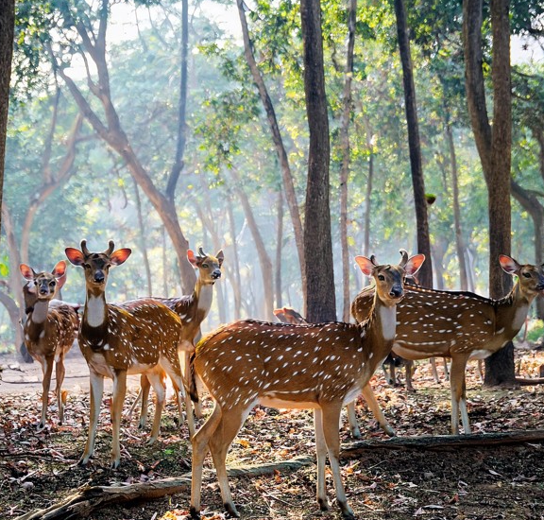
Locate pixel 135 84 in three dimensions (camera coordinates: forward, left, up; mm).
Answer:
(43568, 7675, 9852)

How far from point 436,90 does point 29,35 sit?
12.4 meters

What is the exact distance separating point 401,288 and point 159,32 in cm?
3719

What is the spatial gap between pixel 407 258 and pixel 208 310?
14.1ft

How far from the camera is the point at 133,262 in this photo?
61940mm

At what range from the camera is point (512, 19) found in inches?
763

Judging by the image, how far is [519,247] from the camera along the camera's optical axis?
39.6 m

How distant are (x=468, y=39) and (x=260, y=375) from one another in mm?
8413

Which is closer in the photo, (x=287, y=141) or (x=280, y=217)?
(x=280, y=217)

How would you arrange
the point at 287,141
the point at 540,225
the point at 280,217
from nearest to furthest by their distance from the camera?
the point at 540,225 → the point at 280,217 → the point at 287,141

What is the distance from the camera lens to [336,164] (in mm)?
27997

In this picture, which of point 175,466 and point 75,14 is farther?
point 75,14

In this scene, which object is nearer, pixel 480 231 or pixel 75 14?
pixel 75 14

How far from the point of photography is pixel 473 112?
41.6ft

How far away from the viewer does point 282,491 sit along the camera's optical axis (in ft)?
23.3

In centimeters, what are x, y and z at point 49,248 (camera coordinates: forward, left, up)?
(4131, 1186, 63)

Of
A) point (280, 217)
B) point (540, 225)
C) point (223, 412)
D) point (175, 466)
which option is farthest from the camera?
point (280, 217)

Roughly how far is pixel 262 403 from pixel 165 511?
121 centimetres

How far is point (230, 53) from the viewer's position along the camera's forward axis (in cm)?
4064

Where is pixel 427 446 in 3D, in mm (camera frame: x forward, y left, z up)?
(7815, -1560, -1873)

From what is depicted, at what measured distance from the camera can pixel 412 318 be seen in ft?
30.9

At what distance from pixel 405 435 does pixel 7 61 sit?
22.8 feet

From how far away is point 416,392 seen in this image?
465 inches
